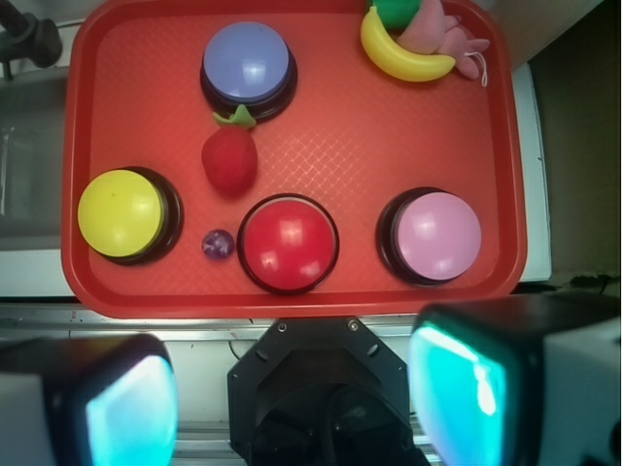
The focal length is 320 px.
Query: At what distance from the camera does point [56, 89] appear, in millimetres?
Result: 288 mm, roughly.
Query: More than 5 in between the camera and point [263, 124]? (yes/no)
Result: Yes.
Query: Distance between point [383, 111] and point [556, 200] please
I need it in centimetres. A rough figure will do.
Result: That's roughly 19 cm.
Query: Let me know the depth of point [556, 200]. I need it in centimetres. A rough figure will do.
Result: Close to 29 cm.
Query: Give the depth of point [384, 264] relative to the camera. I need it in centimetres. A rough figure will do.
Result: I'd say 28 cm.
